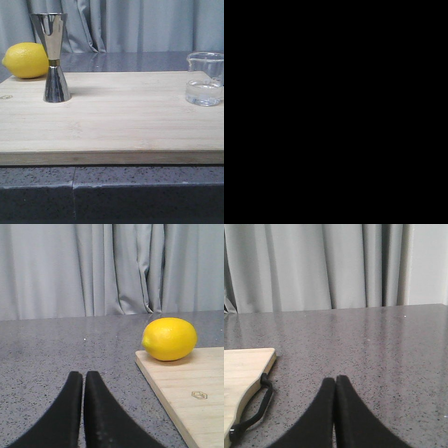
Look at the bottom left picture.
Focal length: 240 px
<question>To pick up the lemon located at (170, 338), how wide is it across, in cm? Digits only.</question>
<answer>7.9</answer>
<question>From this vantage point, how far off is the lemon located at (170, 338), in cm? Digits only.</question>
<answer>34.1</answer>
